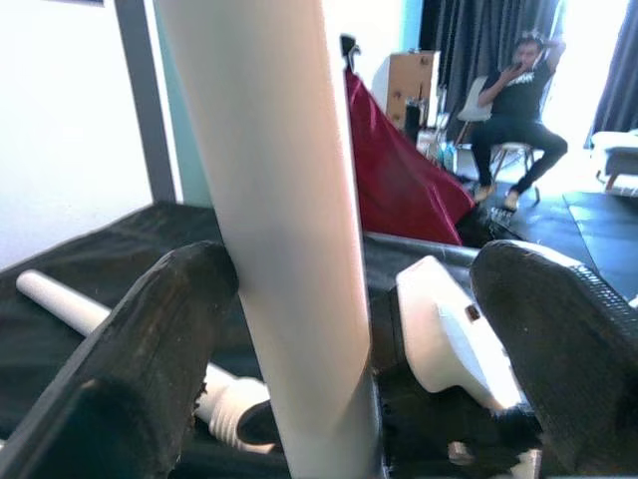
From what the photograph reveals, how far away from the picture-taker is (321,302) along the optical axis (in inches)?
3.65

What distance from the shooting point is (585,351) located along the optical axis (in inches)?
2.54

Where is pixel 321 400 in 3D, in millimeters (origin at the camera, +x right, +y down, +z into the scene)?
(0, 42, 104)

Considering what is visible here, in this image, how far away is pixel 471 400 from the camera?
106mm

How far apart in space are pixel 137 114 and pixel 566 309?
3.216 ft

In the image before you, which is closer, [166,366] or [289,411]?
[166,366]

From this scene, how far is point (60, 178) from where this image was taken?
0.75 meters

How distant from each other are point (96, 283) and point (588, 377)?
2.058ft

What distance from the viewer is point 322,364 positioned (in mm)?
100

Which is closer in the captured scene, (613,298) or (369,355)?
(613,298)

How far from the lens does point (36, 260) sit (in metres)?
0.64

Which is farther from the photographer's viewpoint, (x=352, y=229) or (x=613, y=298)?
(x=352, y=229)

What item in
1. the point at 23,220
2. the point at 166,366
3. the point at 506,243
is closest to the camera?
the point at 166,366

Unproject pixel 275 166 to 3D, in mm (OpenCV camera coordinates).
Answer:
(-9, -14, 78)

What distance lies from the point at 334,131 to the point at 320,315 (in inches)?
1.65

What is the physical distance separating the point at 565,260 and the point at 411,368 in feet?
0.15

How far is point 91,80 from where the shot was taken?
2.526 ft

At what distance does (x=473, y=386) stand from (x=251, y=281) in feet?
0.20

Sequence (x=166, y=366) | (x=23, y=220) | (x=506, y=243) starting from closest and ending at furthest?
(x=166, y=366), (x=506, y=243), (x=23, y=220)

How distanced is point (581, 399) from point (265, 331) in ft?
0.22

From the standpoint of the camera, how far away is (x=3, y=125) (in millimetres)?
638

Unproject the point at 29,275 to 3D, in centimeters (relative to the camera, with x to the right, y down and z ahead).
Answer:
(-40.6, 5.2, 55.8)

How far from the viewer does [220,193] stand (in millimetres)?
84
